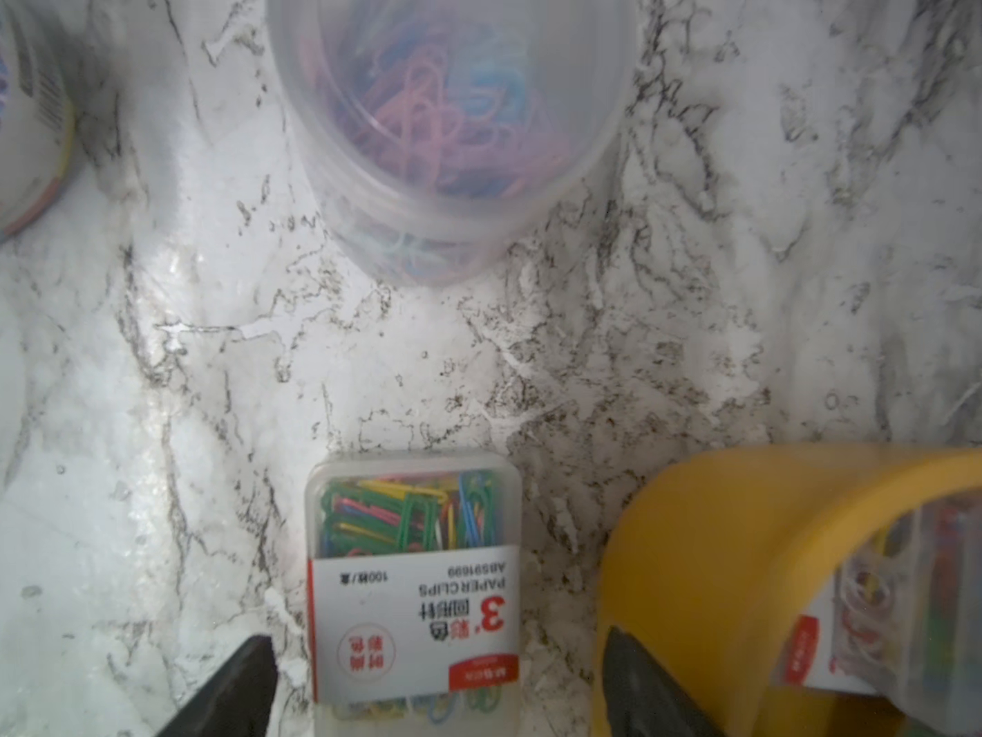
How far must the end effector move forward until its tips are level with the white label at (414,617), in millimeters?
Estimated 13 millimeters.
